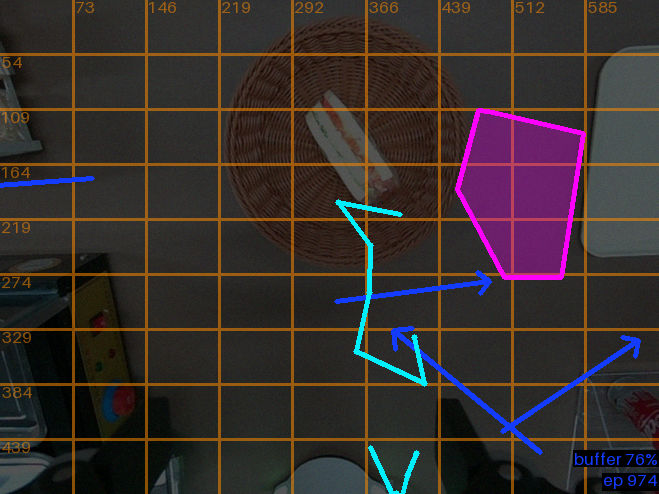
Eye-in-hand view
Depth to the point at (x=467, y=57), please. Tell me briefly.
56.2 cm or so.

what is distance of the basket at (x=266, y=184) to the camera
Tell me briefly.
Maybe 60.2 cm.

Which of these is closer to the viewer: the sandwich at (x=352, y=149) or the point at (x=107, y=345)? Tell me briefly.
The sandwich at (x=352, y=149).

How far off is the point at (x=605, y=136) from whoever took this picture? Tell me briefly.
The point at (x=605, y=136) sits about 57.8 cm away.

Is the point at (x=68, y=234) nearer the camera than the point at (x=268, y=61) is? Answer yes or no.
no

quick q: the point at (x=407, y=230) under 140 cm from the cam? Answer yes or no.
yes

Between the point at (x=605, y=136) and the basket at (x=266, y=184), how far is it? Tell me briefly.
About 44.4 cm.

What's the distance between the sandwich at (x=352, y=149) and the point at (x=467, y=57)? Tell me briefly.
Roughly 20.2 cm in a straight line.

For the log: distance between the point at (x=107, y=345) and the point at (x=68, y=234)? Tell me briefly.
Looks like 16.8 cm.

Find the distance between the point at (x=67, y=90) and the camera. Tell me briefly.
The camera is 59.7 cm from the point at (x=67, y=90).

